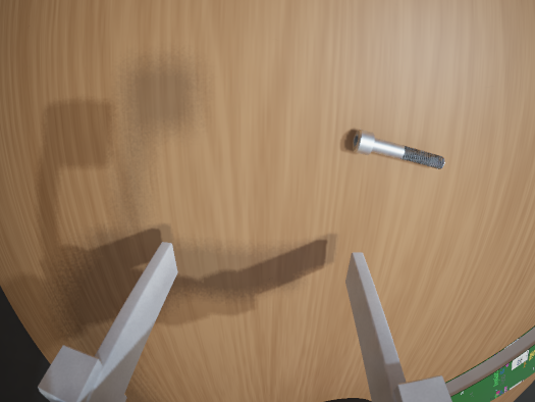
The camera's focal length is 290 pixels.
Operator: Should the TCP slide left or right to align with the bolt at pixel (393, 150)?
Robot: right
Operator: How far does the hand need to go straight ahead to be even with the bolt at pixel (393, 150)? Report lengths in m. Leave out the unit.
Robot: 0.017
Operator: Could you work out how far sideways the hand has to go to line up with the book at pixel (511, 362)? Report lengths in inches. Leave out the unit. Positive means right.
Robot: +11.1
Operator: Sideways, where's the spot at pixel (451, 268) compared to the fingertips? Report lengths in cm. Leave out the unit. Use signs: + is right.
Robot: +13.9
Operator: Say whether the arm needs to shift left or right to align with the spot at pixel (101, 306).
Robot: left
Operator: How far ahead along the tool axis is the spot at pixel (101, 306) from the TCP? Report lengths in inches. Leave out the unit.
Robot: 0.9
